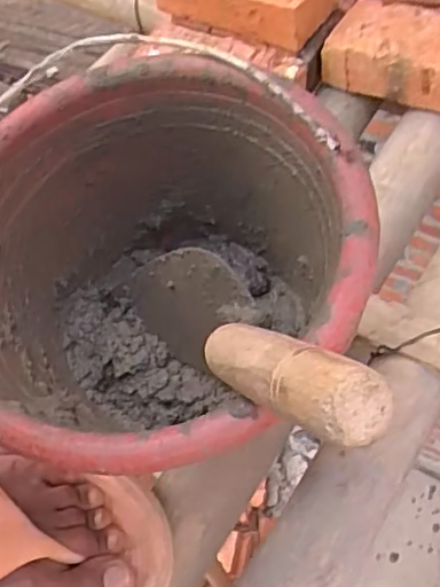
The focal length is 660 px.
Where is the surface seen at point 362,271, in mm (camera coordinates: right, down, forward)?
(69, -11, 319)

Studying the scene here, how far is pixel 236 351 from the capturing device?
10.92 inches

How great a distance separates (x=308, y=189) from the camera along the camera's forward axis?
389mm

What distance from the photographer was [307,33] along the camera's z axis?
1.946 ft

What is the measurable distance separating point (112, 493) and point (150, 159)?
0.731ft

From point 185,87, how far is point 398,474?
0.285 meters

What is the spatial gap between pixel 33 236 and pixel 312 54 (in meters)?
0.321

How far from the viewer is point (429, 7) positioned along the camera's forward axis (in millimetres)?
597

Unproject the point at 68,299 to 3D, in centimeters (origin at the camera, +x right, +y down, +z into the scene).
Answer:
(-10.9, 0.5, 47.3)

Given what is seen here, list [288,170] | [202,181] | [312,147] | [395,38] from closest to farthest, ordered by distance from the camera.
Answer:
[312,147] < [288,170] < [202,181] < [395,38]

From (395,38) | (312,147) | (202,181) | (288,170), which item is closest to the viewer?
(312,147)

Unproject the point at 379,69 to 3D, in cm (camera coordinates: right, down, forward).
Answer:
(13.8, -19.2, 57.8)

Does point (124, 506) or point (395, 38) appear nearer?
point (124, 506)

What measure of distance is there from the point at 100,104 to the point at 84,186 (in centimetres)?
5.7

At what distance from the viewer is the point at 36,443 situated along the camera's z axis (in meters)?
0.306

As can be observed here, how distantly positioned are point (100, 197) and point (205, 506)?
0.225 m

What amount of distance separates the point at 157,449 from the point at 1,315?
156 mm

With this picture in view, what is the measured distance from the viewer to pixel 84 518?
15.81 inches

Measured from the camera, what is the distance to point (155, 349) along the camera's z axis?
45.1 cm

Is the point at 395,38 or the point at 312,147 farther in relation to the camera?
the point at 395,38

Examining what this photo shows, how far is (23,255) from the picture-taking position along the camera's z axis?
43.6 centimetres

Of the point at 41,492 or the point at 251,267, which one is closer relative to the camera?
the point at 41,492

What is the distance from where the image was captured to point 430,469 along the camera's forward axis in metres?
2.396
